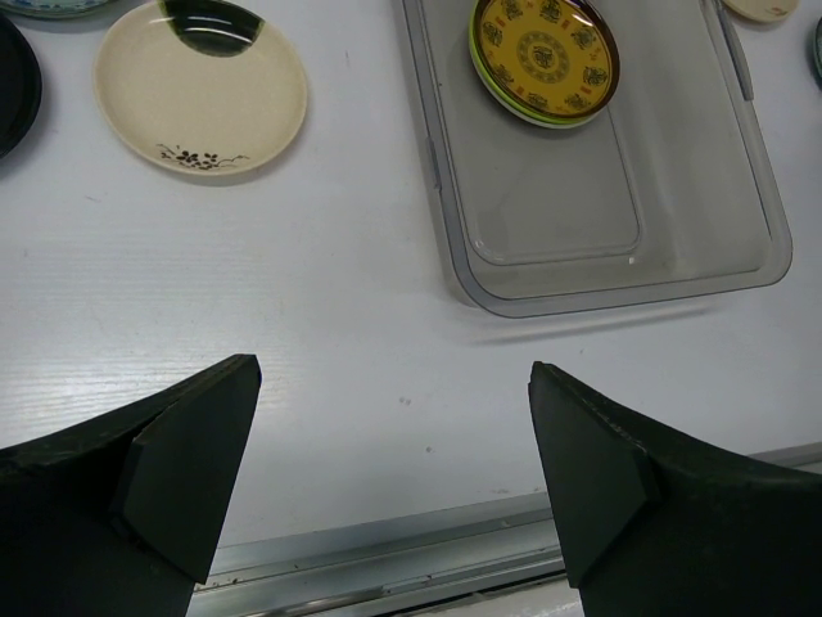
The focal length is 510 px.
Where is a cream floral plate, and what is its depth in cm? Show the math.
Pixel: (201, 86)
Edge pixels: (95, 88), (306, 88)
Size in the image = 306 − 95 = 211 px
Real size ≈ 15.0 cm
Distance = focal length × real size / size in the image = 510 × 15.0 / 211 = 36.3 cm
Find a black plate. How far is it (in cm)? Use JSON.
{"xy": [21, 80], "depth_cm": 34.2}
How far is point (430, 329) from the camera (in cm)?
40.2
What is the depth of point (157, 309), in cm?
34.8
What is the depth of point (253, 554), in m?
0.337
